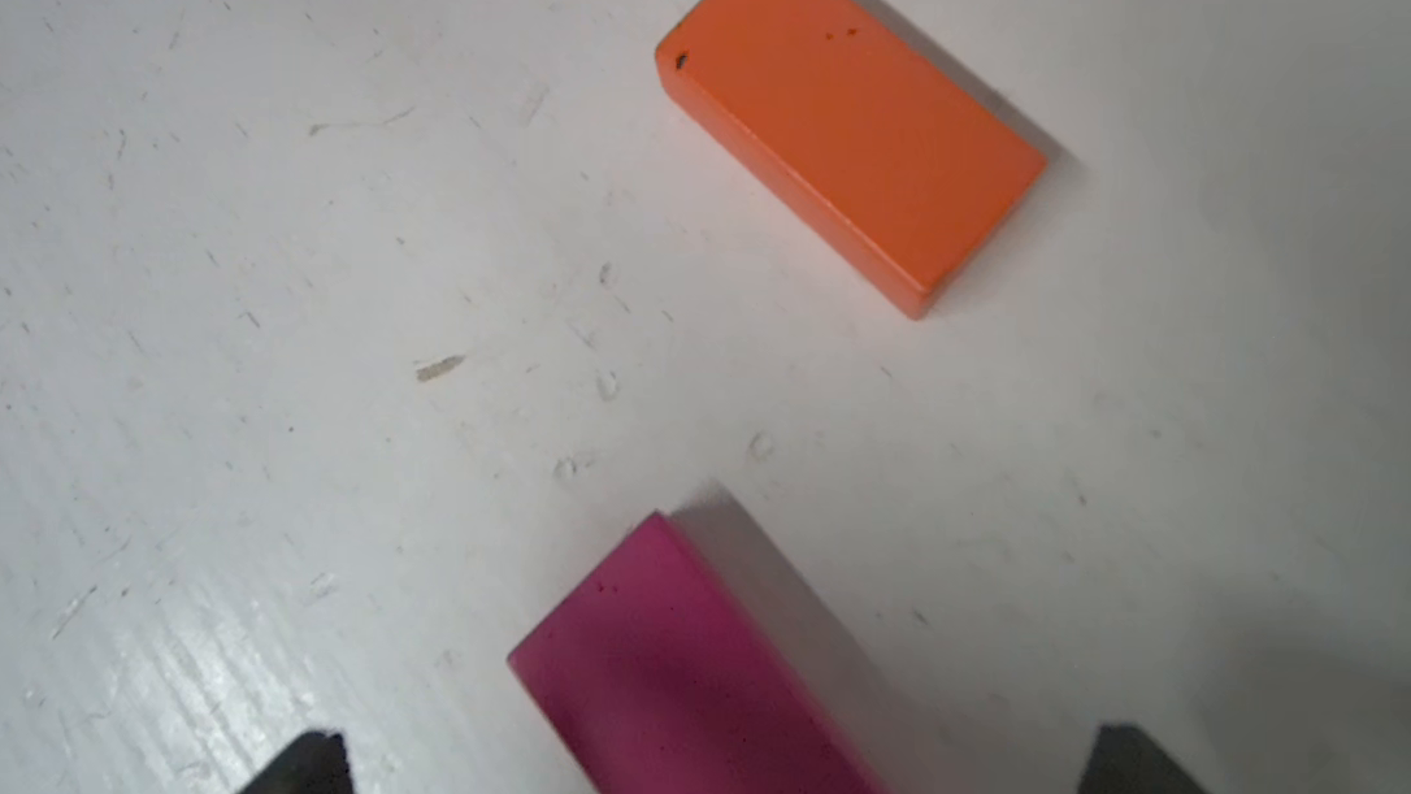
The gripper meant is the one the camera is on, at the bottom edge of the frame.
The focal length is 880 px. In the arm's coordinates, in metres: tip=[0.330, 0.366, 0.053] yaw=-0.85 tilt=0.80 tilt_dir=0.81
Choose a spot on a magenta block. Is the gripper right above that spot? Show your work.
Magenta block: at (729, 782)
Going straight down, the gripper lands at: (741, 741)
Gap right in the picture ≈ -0.002 m
Gap up in the picture ≈ -0.005 m
Picture right, in the arm's axes = (cos(yaw), sin(yaw)) = (cos(-0.85), sin(-0.85)) = (0.660, -0.751)
Picture up, in the arm's axes = (-sin(yaw), cos(yaw)) = (0.751, 0.660)
Move = gap right × picture right + gap up × picture up = -0.002 × (0.660, -0.751) + (-0.005) × (0.751, 0.660) = (-0.005, -0.002) m
Goal = tip + move = (0.330, 0.366) + (-0.005, -0.002) = (0.325, 0.364) m
Length of the move = √((-0.005)² + (-0.002)²) = 0.005 m
Lined up (within 0.02 m)? 0.005 < 0.02, so yes
